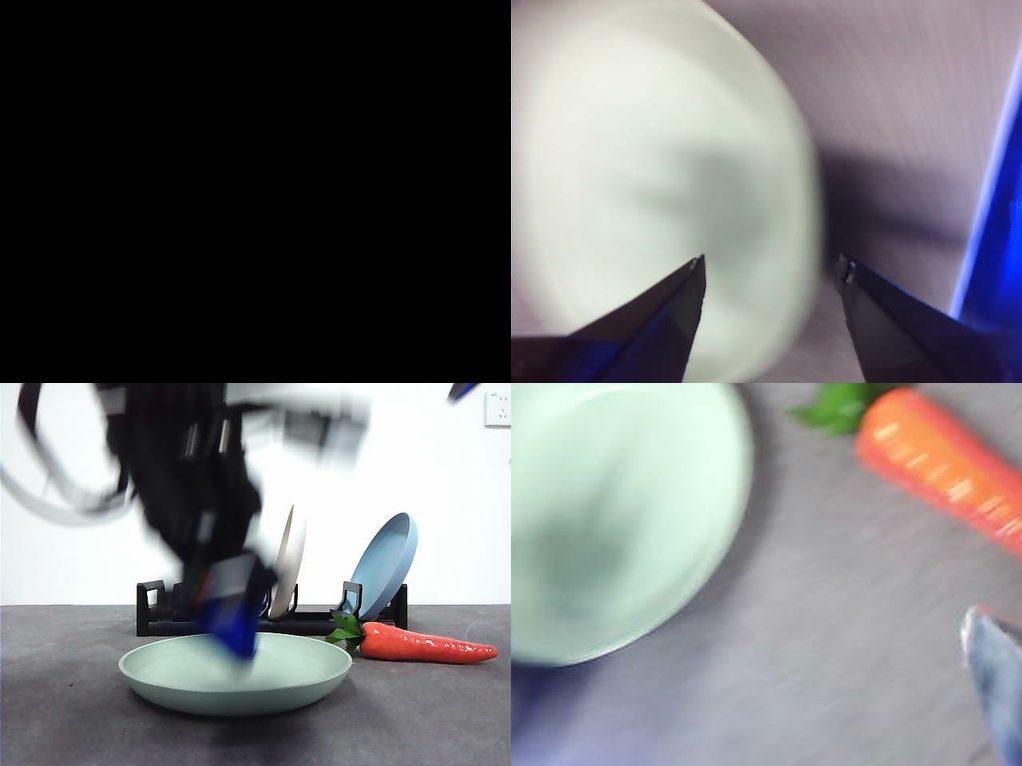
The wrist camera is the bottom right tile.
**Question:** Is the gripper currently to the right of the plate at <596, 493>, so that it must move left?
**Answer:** yes

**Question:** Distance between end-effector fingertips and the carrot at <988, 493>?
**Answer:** approx. 21.0 cm

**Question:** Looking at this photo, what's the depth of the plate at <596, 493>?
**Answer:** approx. 40.3 cm

